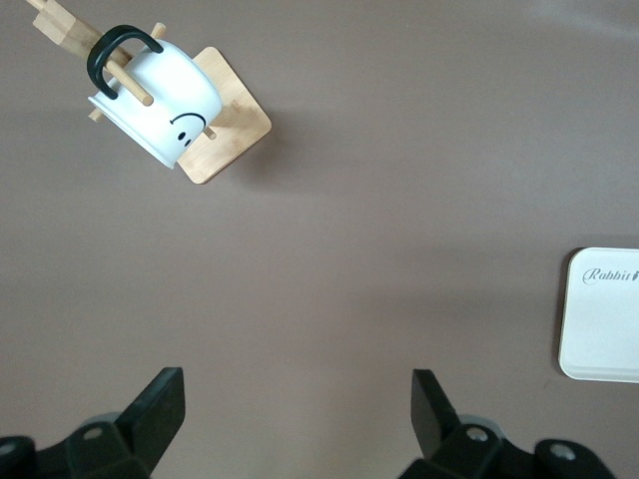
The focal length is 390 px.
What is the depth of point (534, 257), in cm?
62.8
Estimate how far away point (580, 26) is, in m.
0.59
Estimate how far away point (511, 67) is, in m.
0.60
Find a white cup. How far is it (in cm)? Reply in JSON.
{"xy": [165, 127], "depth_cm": 35.0}
